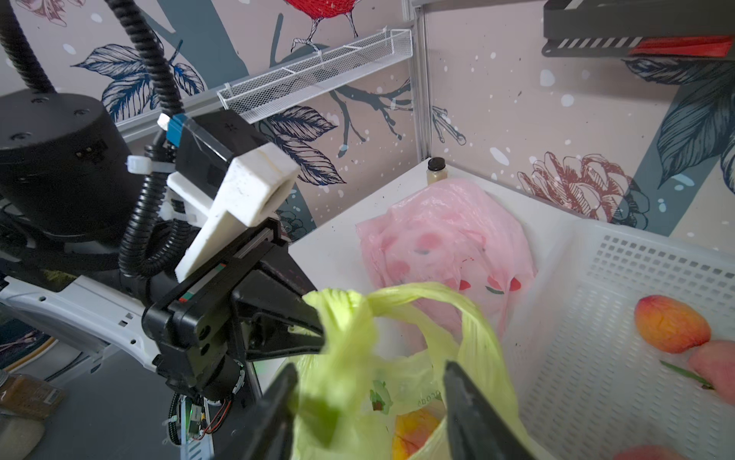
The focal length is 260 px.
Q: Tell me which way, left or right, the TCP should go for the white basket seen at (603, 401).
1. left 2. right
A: 2. right
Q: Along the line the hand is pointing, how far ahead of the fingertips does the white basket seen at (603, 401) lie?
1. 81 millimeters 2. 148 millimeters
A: 2. 148 millimeters
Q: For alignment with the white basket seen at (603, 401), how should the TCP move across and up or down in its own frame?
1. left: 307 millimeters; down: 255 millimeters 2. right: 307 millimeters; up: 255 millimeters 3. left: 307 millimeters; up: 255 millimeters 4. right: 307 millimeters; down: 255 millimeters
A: 4. right: 307 millimeters; down: 255 millimeters
